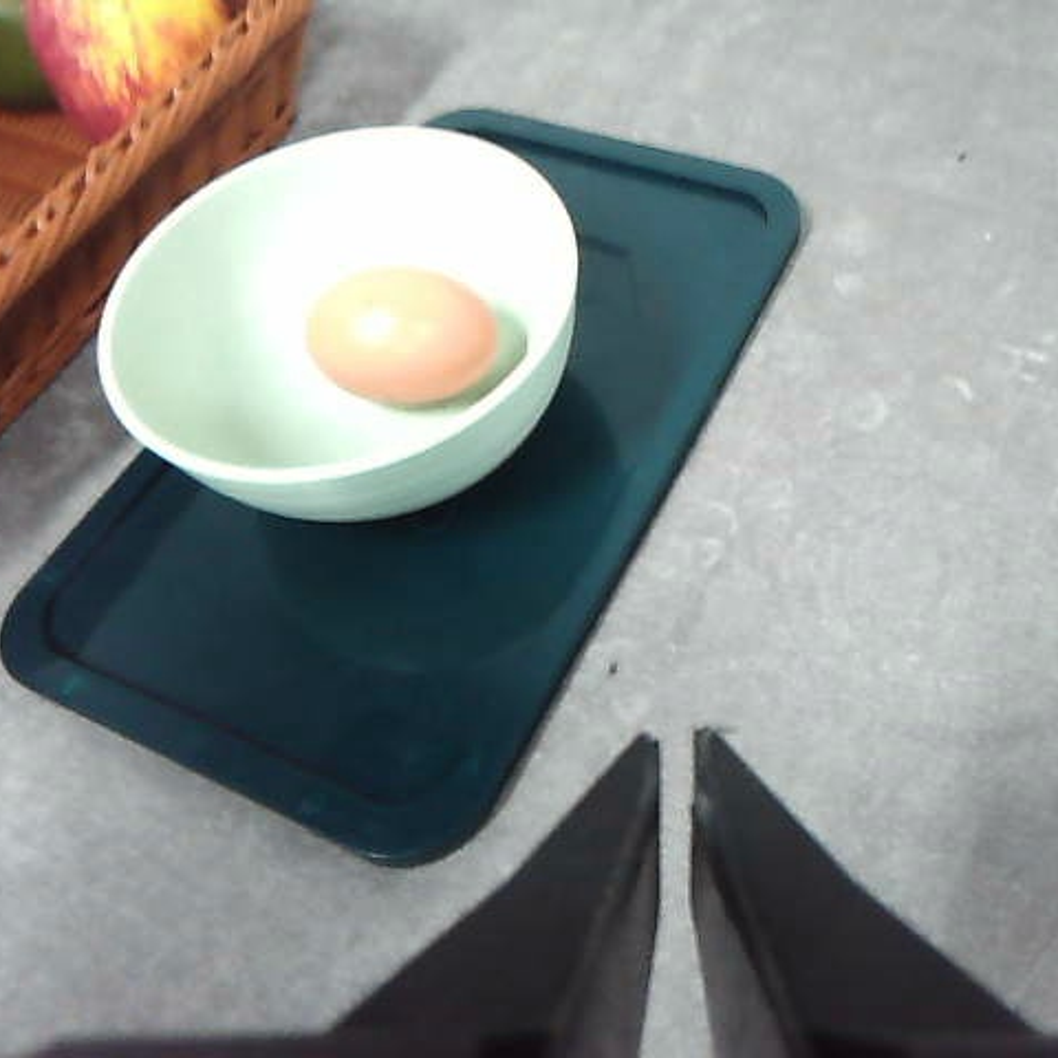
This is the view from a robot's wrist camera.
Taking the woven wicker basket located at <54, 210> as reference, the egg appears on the right side in the photo.
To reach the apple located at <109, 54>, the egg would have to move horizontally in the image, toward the left.
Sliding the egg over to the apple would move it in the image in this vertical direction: up.
